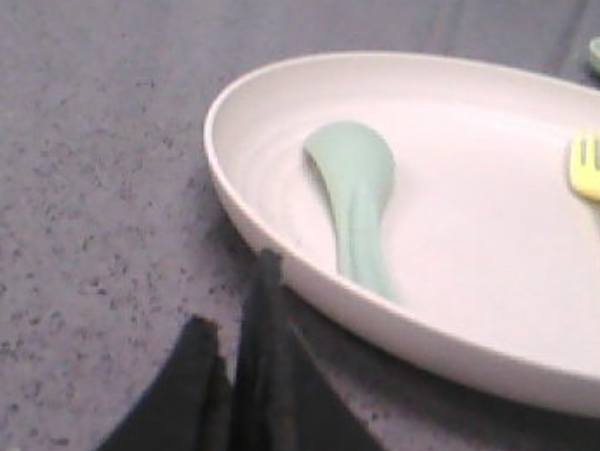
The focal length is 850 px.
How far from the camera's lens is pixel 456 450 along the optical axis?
22.1 cm

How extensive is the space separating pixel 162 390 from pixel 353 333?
14.6 centimetres

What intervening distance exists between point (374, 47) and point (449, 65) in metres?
0.118

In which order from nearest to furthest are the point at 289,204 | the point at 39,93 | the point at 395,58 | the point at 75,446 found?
the point at 75,446, the point at 289,204, the point at 39,93, the point at 395,58

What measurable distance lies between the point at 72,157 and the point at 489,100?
7.71 inches

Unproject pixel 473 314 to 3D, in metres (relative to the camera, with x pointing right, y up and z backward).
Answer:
(0.054, -0.027, -0.272)

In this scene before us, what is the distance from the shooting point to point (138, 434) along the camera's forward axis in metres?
0.087

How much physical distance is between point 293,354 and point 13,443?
0.383 feet

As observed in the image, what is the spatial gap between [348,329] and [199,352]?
149 millimetres

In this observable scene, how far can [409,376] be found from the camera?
0.243m

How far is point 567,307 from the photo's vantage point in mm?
285

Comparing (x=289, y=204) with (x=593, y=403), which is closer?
(x=593, y=403)

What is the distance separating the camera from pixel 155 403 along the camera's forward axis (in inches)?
3.77

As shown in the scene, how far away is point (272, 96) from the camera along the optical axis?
0.353m

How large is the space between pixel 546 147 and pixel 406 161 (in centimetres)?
7.4

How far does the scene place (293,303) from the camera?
0.856 ft

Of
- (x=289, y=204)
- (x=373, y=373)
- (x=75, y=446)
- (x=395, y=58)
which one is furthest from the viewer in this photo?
(x=395, y=58)

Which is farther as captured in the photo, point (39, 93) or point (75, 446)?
point (39, 93)

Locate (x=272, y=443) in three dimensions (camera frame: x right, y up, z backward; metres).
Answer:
(-0.003, -0.023, -0.090)

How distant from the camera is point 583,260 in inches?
12.40

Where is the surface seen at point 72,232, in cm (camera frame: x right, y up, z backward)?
(-7.5, -0.2, -27.8)

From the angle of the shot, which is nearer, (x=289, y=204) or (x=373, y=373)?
(x=373, y=373)

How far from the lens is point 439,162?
14.43 inches
